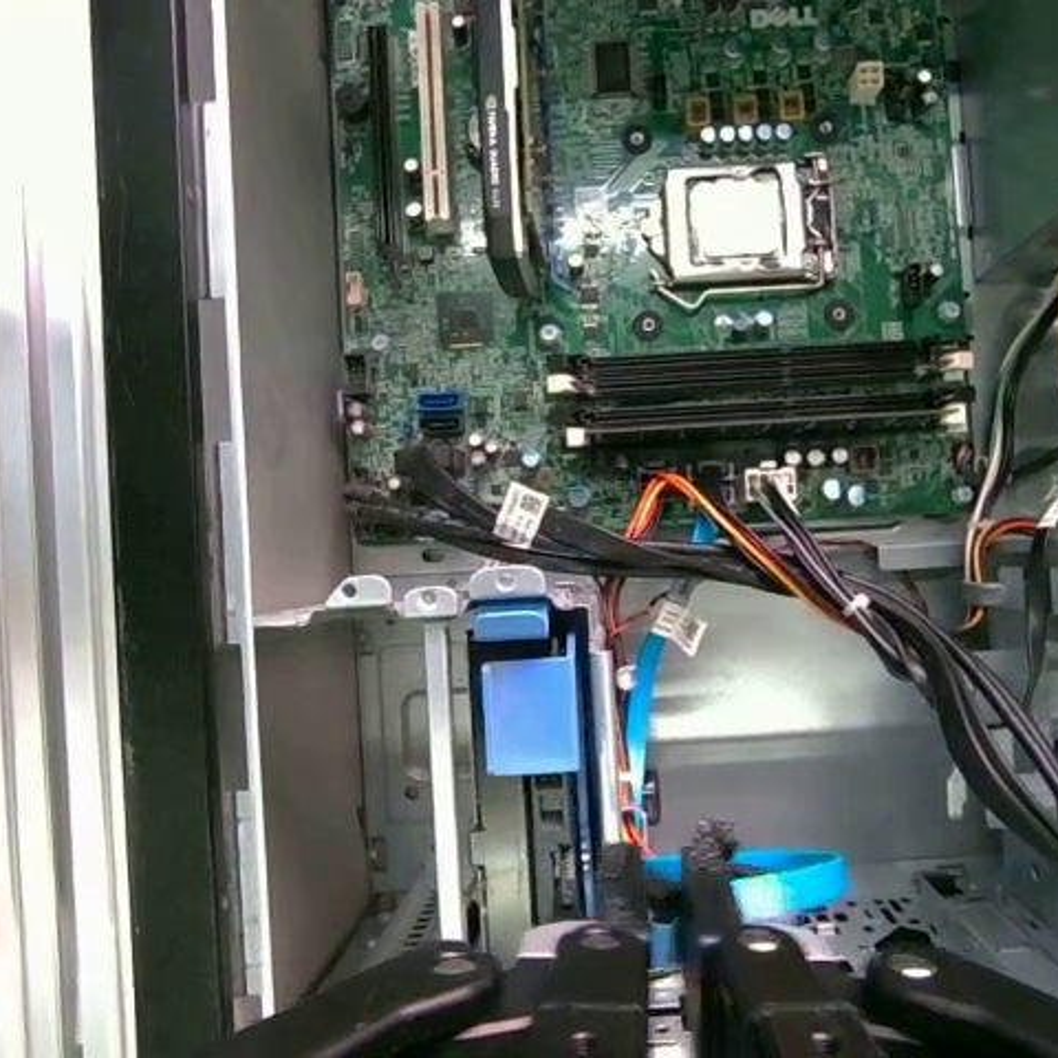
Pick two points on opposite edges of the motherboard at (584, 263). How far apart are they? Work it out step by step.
Actual span ≈ 24.4 cm
Opposite edges: (340, 263), (959, 263)
Span in pixels = 959 − 340 = 619 px
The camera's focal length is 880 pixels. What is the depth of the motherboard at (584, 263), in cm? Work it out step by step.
Depth = focal length × actual span / span in pixels = 880 × 24.4 / 619 = 34.7 cm
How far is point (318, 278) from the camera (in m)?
0.32
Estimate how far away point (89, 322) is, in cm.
36.2
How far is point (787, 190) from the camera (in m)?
0.34
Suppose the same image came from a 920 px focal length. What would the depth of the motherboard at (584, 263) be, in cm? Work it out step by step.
Depth = focal length × actual span / span in pixels = 920 × 24.4 / 619 = 36.3 cm
